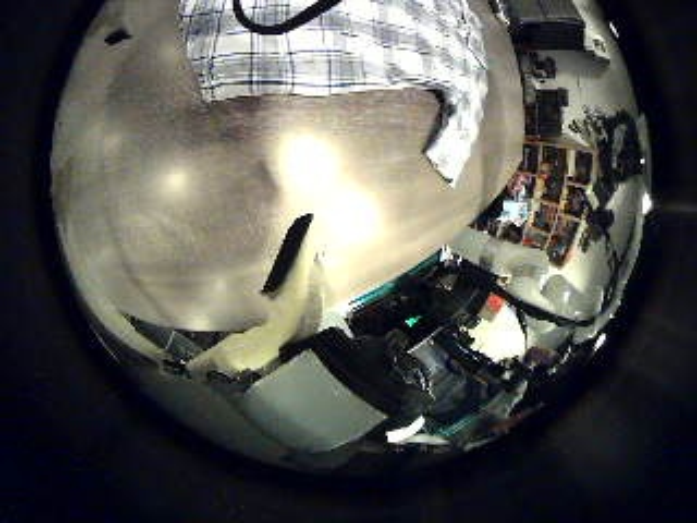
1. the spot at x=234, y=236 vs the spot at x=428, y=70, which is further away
spot at x=428, y=70
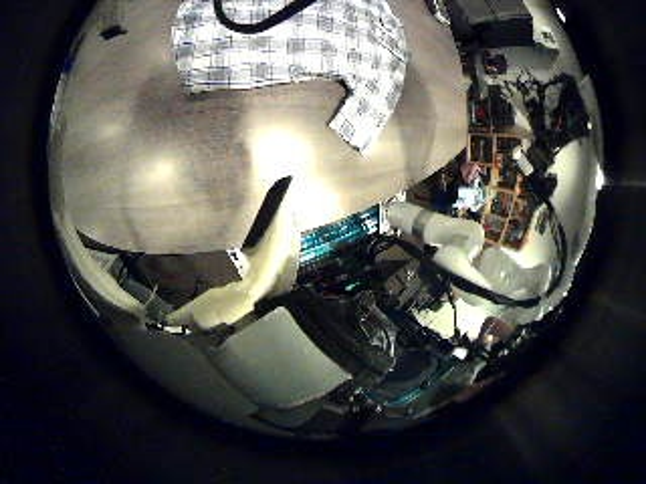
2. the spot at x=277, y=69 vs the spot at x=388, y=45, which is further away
spot at x=388, y=45
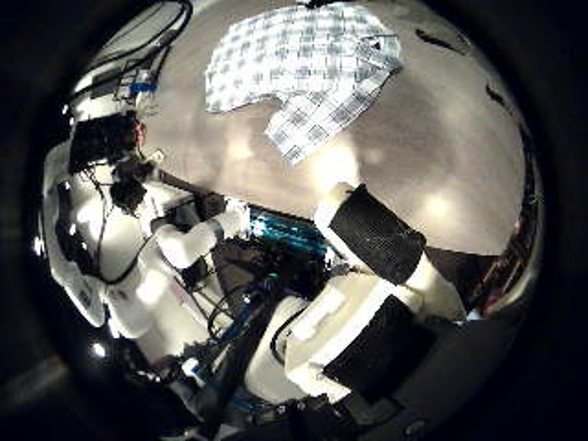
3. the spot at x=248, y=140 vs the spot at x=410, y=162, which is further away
spot at x=248, y=140
